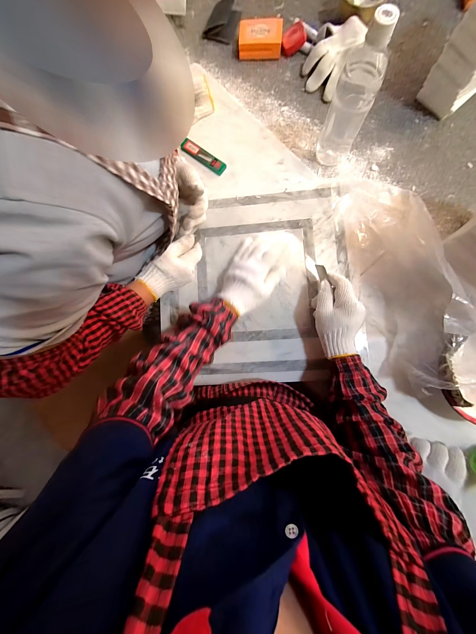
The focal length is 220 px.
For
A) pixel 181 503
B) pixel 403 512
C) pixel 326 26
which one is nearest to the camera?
pixel 181 503

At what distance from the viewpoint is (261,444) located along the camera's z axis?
0.692 ft

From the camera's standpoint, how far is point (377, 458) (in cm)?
27.9

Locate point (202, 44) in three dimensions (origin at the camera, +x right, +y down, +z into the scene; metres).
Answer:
(-0.083, -0.640, 0.521)

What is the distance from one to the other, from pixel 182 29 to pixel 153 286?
649mm

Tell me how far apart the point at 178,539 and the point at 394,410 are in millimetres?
422

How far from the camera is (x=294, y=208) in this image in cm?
45.2

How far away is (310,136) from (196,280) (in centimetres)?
40.1

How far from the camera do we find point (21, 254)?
0.13 meters

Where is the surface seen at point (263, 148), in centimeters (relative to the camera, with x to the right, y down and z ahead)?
(5.5, -36.5, 48.2)

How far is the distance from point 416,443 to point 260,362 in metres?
0.30

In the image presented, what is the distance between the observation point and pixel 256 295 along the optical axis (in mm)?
391

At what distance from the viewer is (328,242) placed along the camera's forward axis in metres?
0.44

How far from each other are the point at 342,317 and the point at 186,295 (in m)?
0.29

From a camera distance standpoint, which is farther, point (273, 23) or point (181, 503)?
point (273, 23)

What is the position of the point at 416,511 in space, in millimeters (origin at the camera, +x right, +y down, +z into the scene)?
(184, 202, 230)

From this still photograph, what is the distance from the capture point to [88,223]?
149 millimetres

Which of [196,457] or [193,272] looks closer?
[196,457]

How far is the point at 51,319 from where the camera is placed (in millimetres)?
187

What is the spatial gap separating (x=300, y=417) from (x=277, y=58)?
74.1cm

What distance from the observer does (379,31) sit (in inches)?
11.07

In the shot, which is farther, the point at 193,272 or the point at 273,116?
the point at 273,116

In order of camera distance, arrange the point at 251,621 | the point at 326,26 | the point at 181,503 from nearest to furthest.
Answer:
1. the point at 251,621
2. the point at 181,503
3. the point at 326,26
